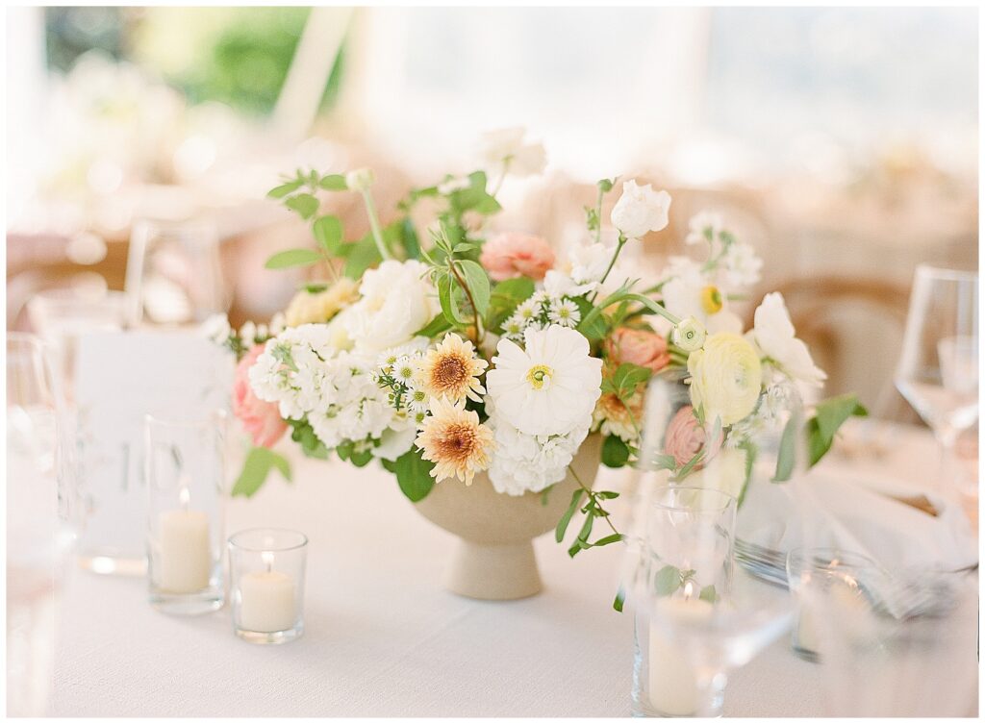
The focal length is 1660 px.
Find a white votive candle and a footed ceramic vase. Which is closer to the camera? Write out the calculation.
White votive candle: at (674, 658), depth ~ 101.1 cm
Footed ceramic vase: at (502, 529), depth ~ 116.6 cm
Compare the depths: 101.1 < 116.6
Closer to the camera: white votive candle
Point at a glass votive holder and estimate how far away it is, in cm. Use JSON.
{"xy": [186, 514], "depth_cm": 119.2}
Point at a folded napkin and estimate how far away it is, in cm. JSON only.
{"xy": [859, 521], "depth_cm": 118.9}
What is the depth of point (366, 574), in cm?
125.7
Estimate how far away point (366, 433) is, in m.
1.10
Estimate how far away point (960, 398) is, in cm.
142.3
